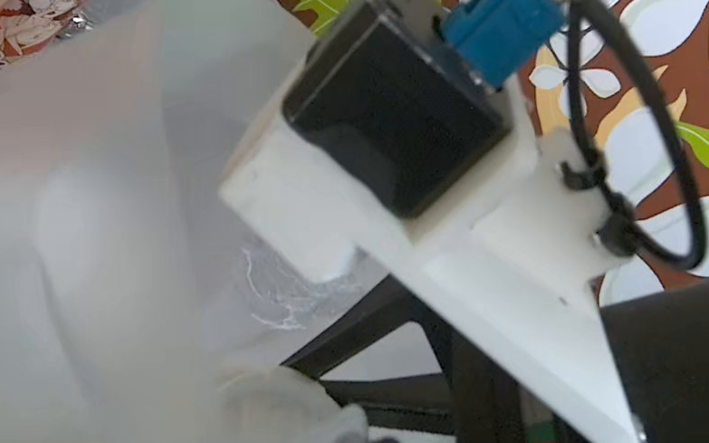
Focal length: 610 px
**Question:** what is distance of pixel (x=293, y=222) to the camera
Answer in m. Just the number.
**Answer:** 0.100

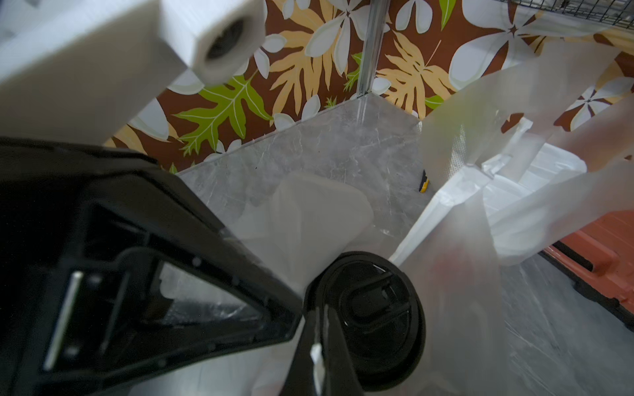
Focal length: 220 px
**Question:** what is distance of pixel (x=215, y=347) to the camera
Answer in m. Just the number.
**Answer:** 0.083

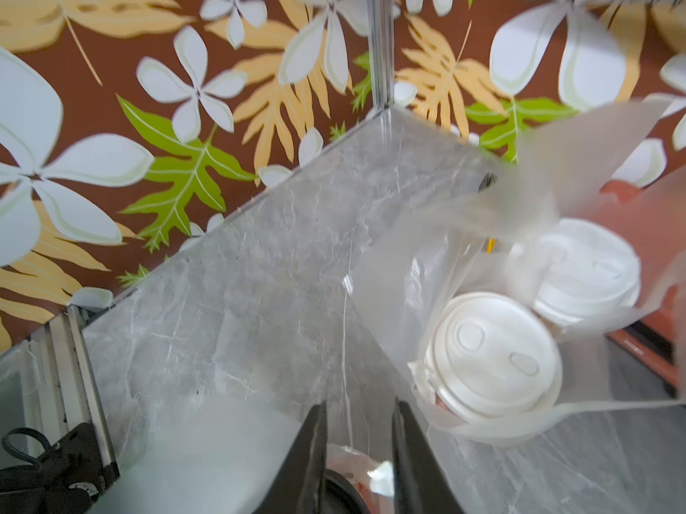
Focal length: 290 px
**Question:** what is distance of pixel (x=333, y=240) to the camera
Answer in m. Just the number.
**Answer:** 0.487

